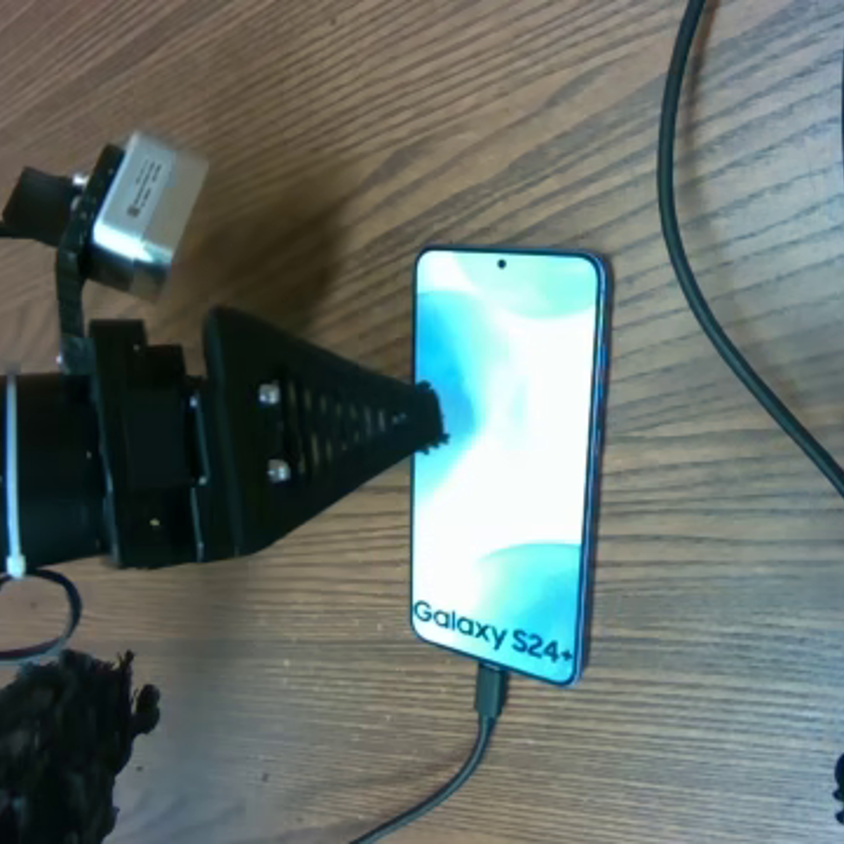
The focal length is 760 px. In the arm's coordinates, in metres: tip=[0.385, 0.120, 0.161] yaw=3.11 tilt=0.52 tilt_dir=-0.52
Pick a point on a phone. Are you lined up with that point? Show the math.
Phone: pixel (512, 303)
Where the gripper would land: (743, 437)
Error right in the picture ≈ -0.079 m
Error up in the picture ≈ 0.041 m
Picture right, in the arm's axes = (cos(yaw), sin(yaw)) = (cos(3.11), sin(3.11)) = (-1.000, 0.032)
Picture up, in the arm's axes = (-sin(yaw), cos(yaw)) = (-0.032, -1.000)
Move = error right × picture right + error up × picture up = -0.079 × (-1.000, 0.032) + 0.041 × (-0.032, -1.000) = (0.078, -0.044) m
Goal = tip + move = (0.385, 0.120) + (0.078, -0.044) = (0.463, 0.076) m
Length of the move = √(0.078² + (-0.044)²) = 0.090 m
Lined up (within 0.02 m)? 0.090 ≥ 0.02, so no
